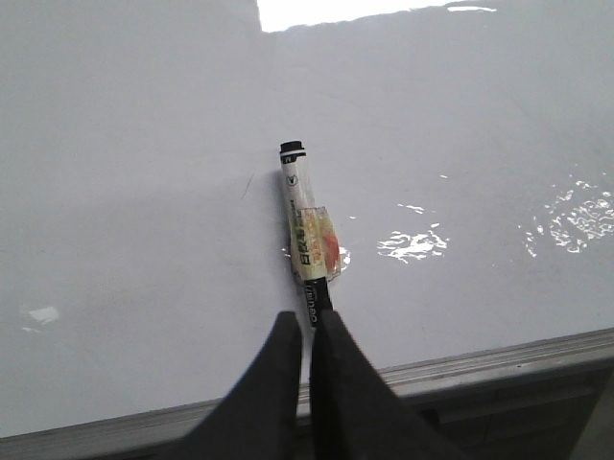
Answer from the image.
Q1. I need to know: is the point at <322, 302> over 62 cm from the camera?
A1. No.

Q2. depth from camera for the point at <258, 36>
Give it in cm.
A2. About 29.7 cm.

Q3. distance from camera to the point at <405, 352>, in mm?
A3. About 296 mm.

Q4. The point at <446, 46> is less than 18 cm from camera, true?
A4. No.

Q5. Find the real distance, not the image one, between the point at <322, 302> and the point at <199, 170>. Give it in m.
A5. About 0.110 m.

